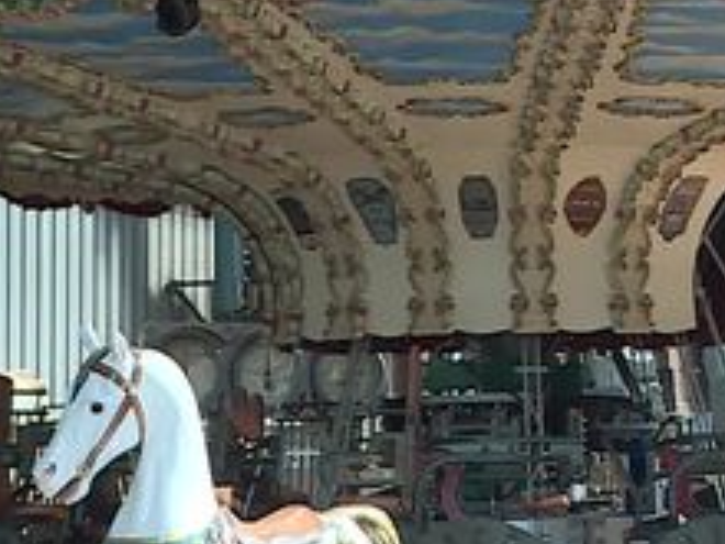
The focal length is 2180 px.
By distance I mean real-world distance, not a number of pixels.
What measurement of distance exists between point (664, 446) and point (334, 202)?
7.83 ft

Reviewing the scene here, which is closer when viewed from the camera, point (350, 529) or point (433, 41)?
point (350, 529)

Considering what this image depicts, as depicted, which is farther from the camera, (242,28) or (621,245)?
(621,245)

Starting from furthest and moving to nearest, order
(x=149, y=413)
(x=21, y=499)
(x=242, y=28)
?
(x=21, y=499), (x=242, y=28), (x=149, y=413)

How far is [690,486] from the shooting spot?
1149 cm

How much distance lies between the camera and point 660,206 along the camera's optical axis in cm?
1245

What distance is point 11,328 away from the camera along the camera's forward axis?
18902 millimetres

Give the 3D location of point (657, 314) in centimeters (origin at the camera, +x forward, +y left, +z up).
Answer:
(1236, -167, -24)

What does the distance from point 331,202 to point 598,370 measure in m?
1.98

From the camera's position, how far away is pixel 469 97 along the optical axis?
1133 cm

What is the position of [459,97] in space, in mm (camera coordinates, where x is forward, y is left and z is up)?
(11341, -503, 905)

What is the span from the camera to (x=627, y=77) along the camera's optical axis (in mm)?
10979

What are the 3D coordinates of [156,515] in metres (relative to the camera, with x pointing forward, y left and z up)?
(5.11, 0.47, -0.56)

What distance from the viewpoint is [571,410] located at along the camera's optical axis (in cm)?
1294

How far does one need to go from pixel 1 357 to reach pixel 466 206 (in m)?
7.58

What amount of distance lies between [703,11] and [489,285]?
2684mm

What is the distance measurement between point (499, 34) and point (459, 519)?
90.8 inches

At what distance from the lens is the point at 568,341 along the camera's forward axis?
12.3 m

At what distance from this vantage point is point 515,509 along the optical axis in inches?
433

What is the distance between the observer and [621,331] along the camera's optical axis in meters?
12.2

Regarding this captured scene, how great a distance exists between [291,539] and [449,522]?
15.9 feet

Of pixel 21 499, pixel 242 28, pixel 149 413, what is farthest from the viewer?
pixel 21 499
